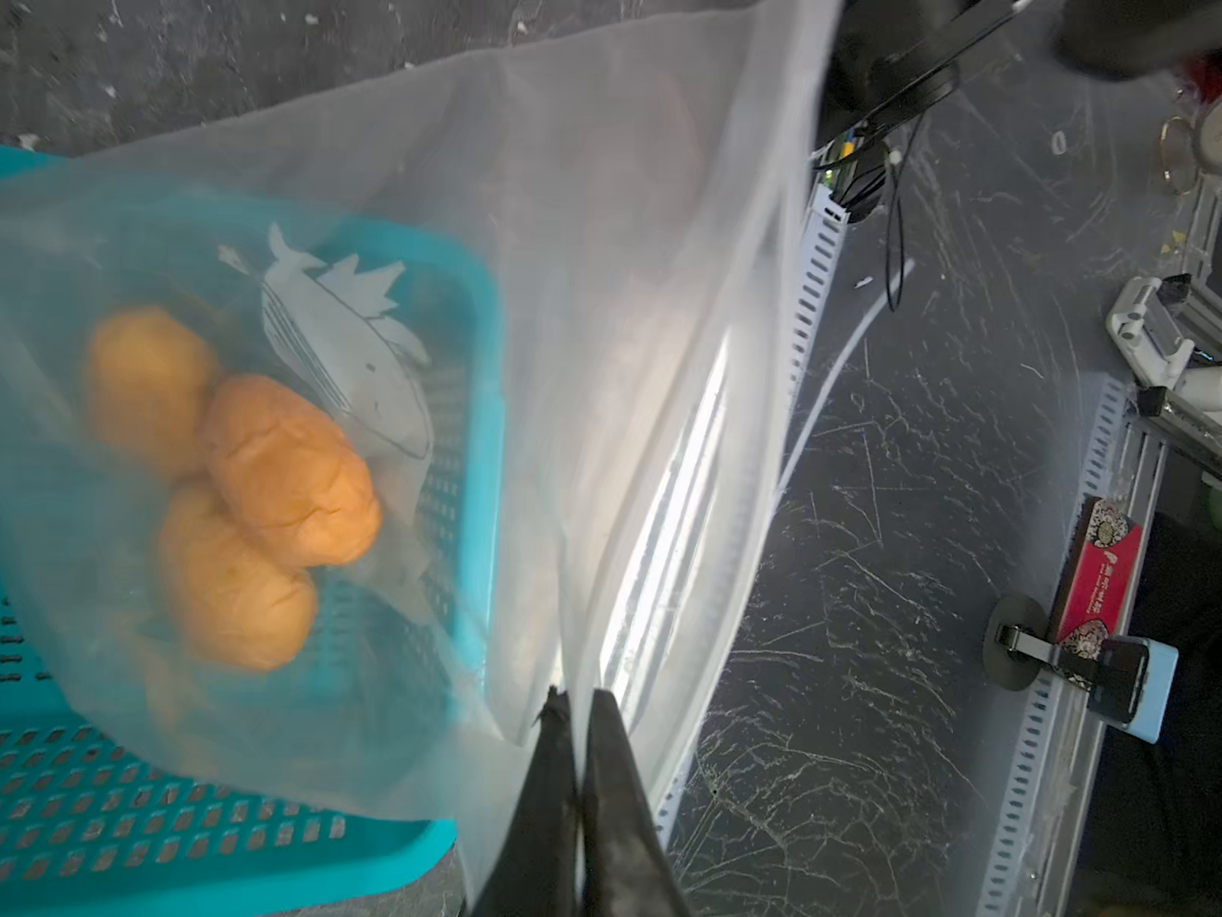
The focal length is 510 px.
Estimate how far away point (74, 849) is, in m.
0.204
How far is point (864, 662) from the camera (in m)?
0.426
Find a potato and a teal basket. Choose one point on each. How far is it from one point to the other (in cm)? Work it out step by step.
Potato: pixel (291, 475), depth ≈ 21.4 cm
Teal basket: pixel (11, 813), depth ≈ 21.6 cm
Gap across the image ≈ 17.9 cm
Depth gap = 21.6 − 21.4 = 0.2 cm
Straight-line distance = √(gap across the image² + depth gap²) = √(17.9² + 0.2²) = 17.9 cm
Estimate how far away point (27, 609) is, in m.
0.255
